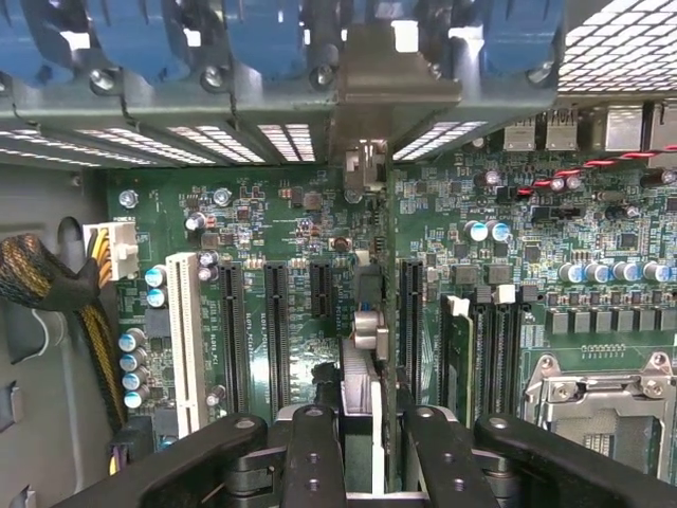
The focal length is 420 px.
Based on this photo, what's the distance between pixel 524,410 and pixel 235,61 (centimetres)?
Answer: 20.0
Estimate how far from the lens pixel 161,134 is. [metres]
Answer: 0.099
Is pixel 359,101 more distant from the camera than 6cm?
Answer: Yes.
